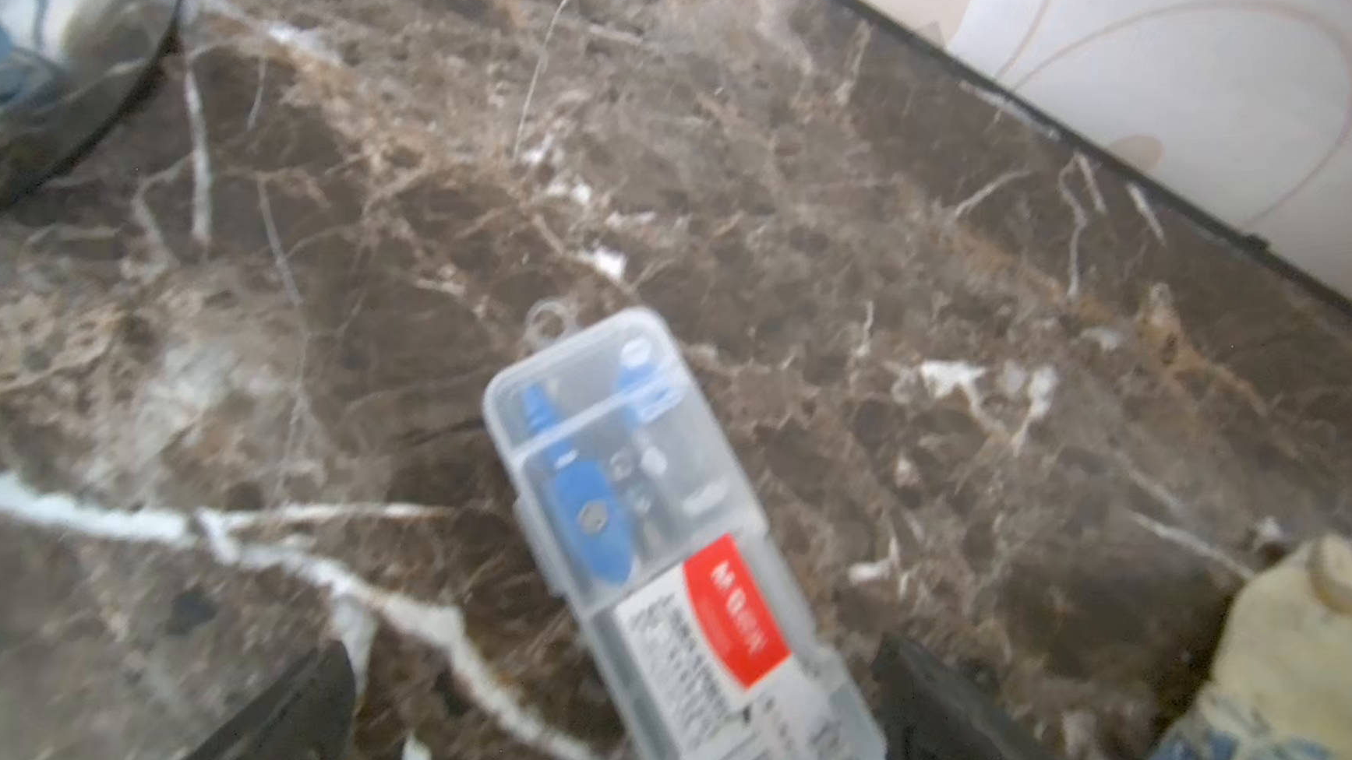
Operator: Can I get the width of the red label at (x=729, y=606)?
Robot: approximately 1.3 cm
